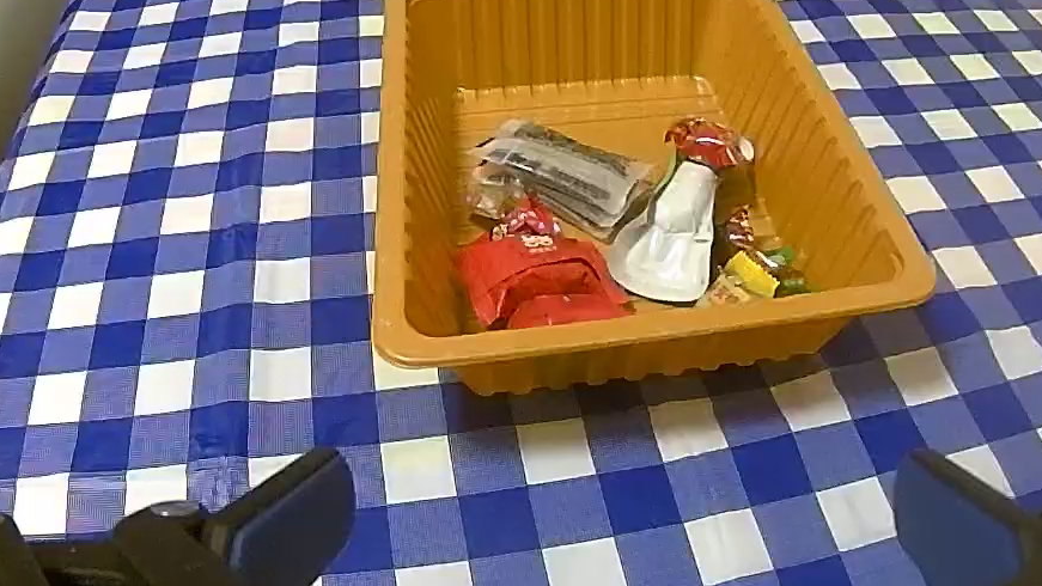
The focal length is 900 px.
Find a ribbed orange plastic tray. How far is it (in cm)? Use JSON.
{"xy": [410, 157], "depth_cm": 37.1}
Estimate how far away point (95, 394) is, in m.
0.336
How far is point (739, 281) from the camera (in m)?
0.391
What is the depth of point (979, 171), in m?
0.477
